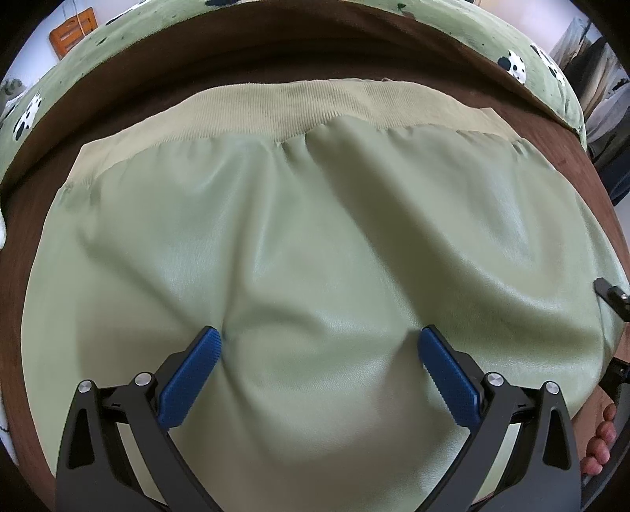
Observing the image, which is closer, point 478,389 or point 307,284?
point 478,389

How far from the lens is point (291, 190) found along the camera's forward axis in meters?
0.130

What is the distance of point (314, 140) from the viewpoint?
5.40 inches

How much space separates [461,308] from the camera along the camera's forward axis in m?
0.113

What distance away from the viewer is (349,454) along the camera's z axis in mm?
94

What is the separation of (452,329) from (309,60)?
1.001 feet

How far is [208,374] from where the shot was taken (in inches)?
3.64

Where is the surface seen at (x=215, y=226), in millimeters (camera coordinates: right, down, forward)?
(-53, -19, 119)

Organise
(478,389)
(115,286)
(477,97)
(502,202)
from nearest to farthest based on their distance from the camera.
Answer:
(478,389), (115,286), (502,202), (477,97)

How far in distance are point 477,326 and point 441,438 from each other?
0.223 feet

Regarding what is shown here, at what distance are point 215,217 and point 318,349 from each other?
0.279 ft

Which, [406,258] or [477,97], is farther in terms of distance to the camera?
[477,97]

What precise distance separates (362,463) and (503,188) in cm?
19.6

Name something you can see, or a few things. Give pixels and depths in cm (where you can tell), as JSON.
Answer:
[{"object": "ribbed hem band", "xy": [299, 110]}, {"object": "brown blanket", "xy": [275, 54]}, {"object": "large pale green leather-like garment", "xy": [315, 244], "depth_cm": 12.1}, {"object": "orange crate", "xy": [73, 33]}]

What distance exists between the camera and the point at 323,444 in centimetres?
9.5

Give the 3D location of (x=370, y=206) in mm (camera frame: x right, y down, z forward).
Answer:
(29, -30, 126)

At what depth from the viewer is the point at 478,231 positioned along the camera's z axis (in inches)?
4.88

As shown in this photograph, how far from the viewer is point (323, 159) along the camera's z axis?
5.34 inches
